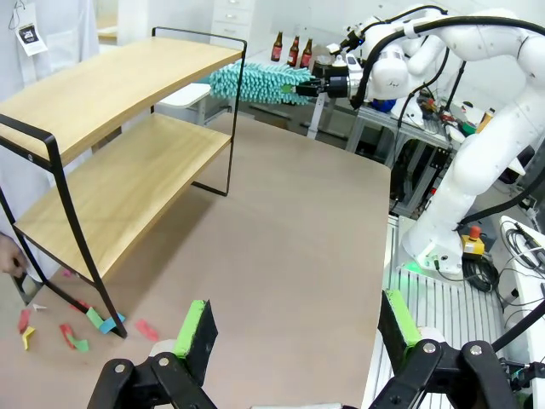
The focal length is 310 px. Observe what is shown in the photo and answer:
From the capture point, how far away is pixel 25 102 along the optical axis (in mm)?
268

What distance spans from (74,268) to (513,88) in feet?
14.099

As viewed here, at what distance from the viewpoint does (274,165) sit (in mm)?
850

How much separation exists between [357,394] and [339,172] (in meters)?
0.615

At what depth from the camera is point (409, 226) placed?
3.208ft

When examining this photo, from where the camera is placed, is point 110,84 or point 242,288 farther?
point 242,288

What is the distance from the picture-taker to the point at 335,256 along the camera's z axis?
64.4 centimetres

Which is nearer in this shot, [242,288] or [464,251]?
[242,288]

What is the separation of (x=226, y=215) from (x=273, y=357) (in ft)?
1.090

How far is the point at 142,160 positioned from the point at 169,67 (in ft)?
0.632

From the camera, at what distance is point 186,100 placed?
42.09 inches

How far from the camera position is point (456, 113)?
2.017 metres

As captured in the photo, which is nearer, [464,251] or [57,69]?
[57,69]

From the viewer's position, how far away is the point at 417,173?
2.258m

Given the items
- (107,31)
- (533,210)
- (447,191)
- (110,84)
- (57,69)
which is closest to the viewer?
(110,84)

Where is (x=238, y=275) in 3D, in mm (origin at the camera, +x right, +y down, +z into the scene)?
(-71, 123, 569)

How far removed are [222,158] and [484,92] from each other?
364.4 cm

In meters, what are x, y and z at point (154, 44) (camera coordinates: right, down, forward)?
(-0.216, -0.292, 0.464)

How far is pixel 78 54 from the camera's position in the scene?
53.9 cm

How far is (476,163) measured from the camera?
61.4 cm

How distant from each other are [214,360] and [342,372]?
0.211 m

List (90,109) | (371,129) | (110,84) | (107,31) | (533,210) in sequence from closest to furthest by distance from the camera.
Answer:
(90,109) → (110,84) → (107,31) → (371,129) → (533,210)

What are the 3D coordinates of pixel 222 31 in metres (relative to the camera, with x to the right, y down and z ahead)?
(-0.353, -1.167, 1.778)
